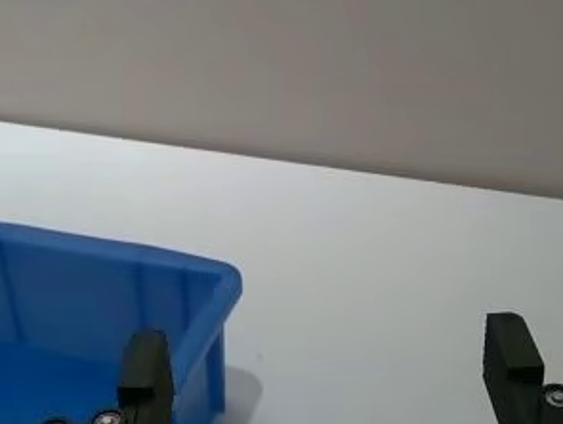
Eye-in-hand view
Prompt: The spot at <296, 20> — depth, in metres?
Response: 0.528 metres.

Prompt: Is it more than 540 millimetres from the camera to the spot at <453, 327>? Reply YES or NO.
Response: NO.

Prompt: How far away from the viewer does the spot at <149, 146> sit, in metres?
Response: 0.596 metres.

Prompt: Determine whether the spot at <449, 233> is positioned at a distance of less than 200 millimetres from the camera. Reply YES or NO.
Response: NO.

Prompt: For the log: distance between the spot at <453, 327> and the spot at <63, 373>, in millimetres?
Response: 208 millimetres.

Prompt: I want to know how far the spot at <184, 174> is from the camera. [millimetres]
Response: 560 millimetres.

